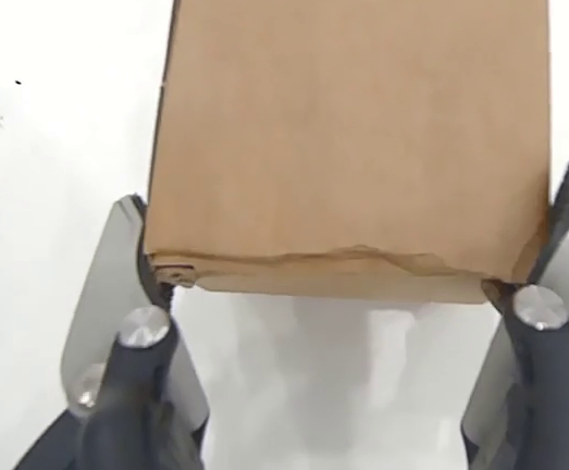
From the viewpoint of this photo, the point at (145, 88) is 8 inches away.
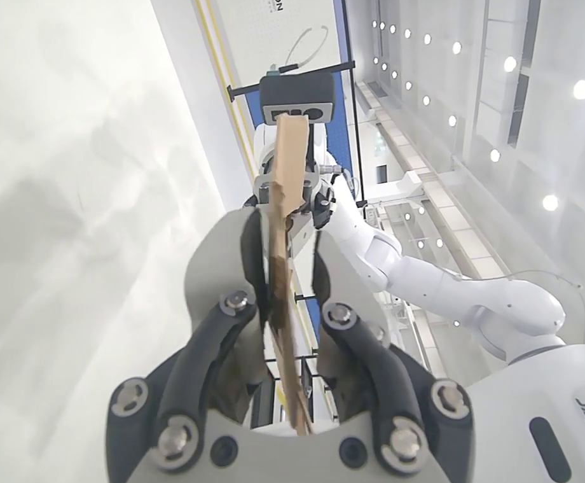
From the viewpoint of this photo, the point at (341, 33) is 100 inches away.
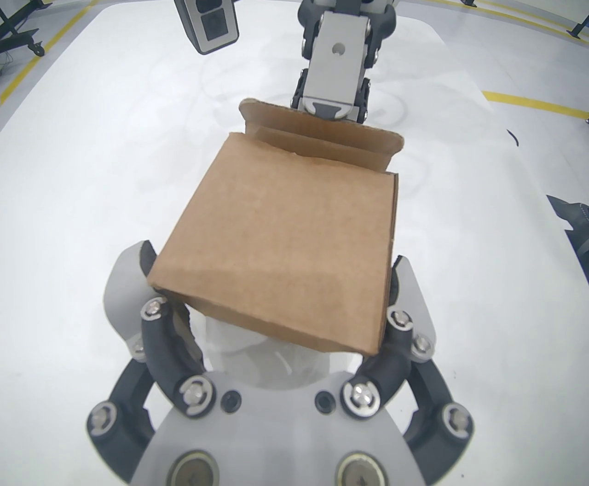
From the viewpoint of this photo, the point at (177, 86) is 9 inches away.
